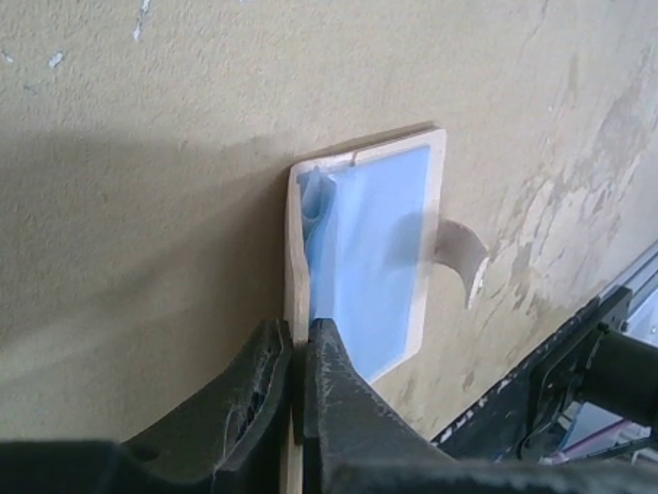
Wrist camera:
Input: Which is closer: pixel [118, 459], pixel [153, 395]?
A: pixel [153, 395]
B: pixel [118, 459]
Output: B
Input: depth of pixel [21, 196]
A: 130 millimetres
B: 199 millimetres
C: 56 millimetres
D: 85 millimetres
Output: A
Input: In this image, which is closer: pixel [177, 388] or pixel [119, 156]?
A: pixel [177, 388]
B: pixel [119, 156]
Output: B
